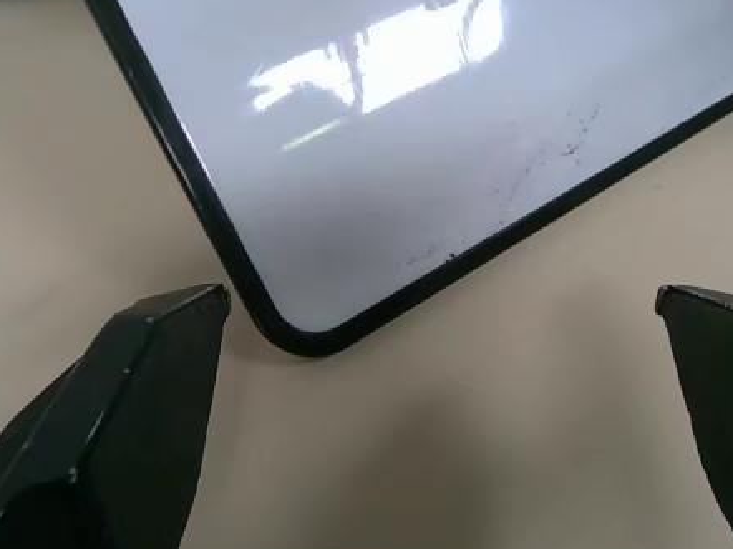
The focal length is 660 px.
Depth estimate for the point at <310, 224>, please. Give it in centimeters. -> 13.1 cm
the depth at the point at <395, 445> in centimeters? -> 12.7 cm
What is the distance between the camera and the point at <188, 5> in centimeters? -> 12.6 cm
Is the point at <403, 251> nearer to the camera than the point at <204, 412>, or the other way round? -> the point at <204, 412>
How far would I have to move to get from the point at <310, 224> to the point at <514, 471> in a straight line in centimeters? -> 6.2 cm
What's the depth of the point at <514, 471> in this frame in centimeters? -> 12.4 cm
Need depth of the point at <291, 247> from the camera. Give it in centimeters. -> 13.0 cm
